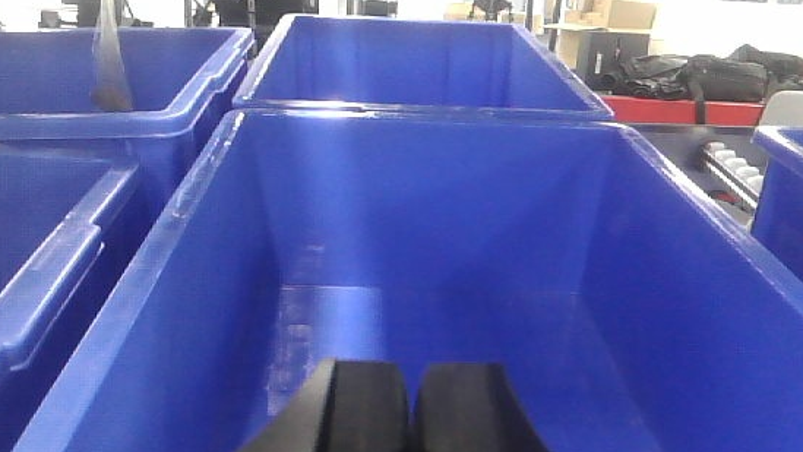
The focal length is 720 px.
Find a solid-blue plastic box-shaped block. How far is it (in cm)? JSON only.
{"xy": [316, 63], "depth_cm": 103.1}
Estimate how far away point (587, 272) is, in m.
0.668
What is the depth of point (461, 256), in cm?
66.8
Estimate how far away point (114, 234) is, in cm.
45.1
